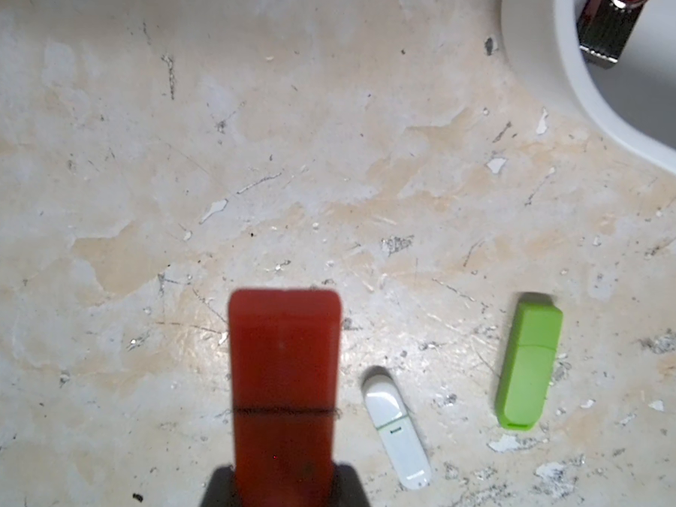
**Estimate the distance from the camera to pixel (76,502). (Unit: cm) A rough figure will do.**
25 centimetres

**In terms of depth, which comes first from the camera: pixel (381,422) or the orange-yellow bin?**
orange-yellow bin not found

**Find the red flash drive and give the pixel.**
(285,366)

**At which pixel can you see a white flash drive, and how far away, in cm?**
(396,430), 25 centimetres

